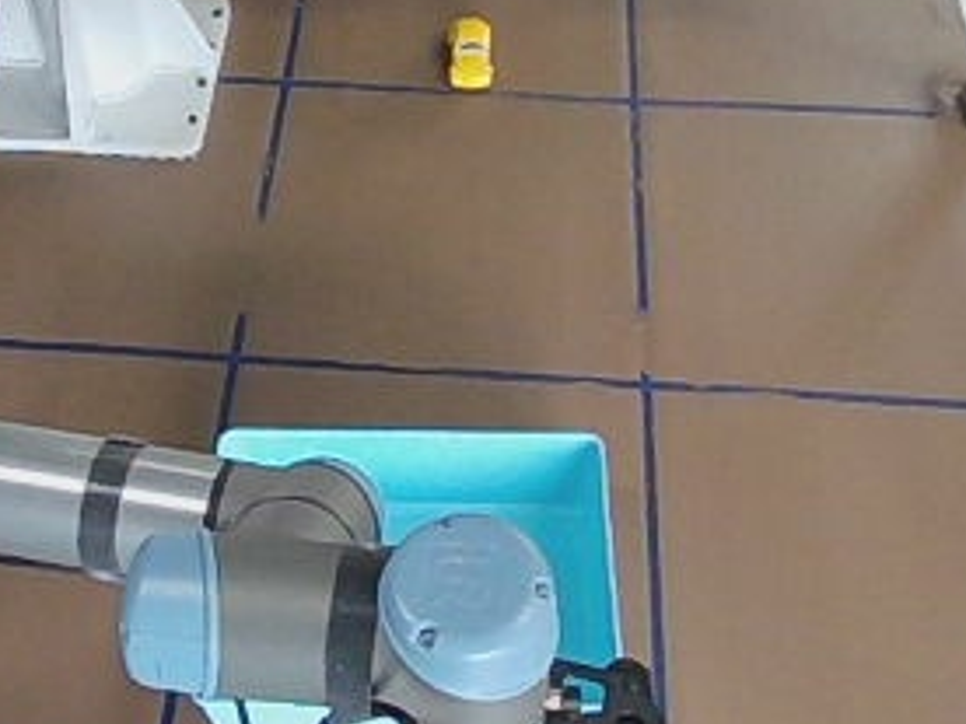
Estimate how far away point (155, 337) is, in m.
1.268
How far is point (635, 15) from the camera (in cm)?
155.6
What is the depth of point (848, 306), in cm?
129.7
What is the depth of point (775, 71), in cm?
149.8
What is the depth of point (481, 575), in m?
0.545
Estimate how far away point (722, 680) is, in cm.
106.6
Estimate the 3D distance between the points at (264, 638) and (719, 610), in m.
0.635
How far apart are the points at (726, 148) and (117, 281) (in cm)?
67.4
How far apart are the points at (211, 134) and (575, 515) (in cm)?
60.5
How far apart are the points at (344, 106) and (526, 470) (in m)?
0.543
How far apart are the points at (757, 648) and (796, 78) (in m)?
0.730
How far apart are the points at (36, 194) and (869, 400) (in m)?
0.879
